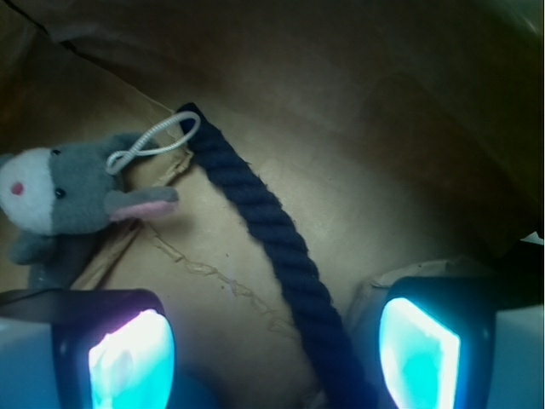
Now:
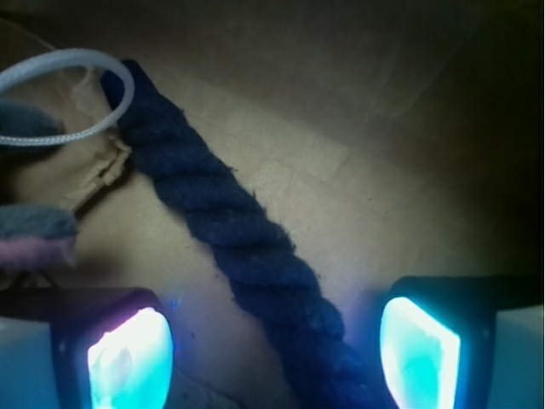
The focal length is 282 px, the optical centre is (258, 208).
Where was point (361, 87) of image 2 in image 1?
[320, 114]
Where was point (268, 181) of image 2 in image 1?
[269, 169]
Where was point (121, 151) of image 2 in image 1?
[188, 154]
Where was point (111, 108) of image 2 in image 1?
[184, 133]
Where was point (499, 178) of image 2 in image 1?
[406, 165]
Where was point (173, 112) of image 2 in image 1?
[216, 133]
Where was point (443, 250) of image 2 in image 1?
[374, 209]
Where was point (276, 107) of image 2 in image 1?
[274, 126]
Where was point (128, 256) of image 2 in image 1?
[192, 212]
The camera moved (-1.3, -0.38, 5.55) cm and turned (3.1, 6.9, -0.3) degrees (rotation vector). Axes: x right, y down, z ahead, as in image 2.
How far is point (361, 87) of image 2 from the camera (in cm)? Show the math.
Match in image 1: (320, 114)
Lens distortion: small
Without the rotation = (320, 114) rotated by (-3.1, -6.9, 0.3) degrees = (285, 132)
Parallax in x = 285 - 361 = -76 px
Pixels from centre = 285 - 258 = 27 px
Depth = (focal length · move right - pixels from centre · move ahead) / parallax = (282 · (-1.3) - 27 · 5.55) / (-76) = (-366.6 - 149.85) / (-76) = -516.45 / (-76) = 6.8 cm
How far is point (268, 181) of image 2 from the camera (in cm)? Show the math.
Match in image 1: (269, 169)
Lens distortion: small
Without the rotation = (269, 169) rotated by (-3.1, -6.9, 0.3) degrees = (235, 184)
Parallax in x = 235 - 268 = -33 px
Pixels from centre = 235 - 258 = -23 px
Depth = (focal length · move right - pixels from centre · move ahead) / parallax = (282 · (-1.3) - (-23) · 5.55) / (-33) = (-366.6 - (-127.65)) / (-33) = -238.95 / (-33) = 7.2 cm
